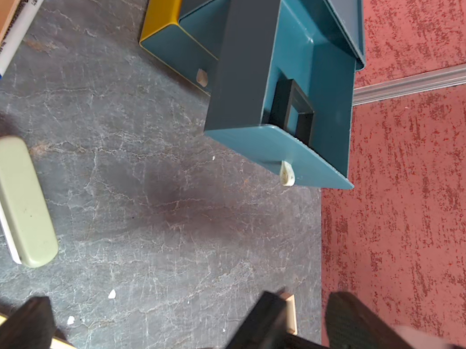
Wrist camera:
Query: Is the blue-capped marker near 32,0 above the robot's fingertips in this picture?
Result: yes
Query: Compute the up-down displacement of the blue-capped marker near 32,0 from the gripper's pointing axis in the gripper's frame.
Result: up by 6.9 cm
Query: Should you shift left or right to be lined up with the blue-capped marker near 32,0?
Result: left
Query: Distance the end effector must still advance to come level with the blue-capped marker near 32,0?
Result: approximately 25.8 cm
